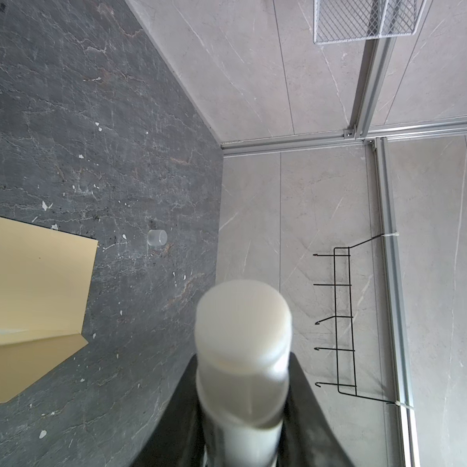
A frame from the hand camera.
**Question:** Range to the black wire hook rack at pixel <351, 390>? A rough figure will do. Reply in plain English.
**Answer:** Relative to the camera, the black wire hook rack at pixel <351, 390> sits at a depth of 646 mm.

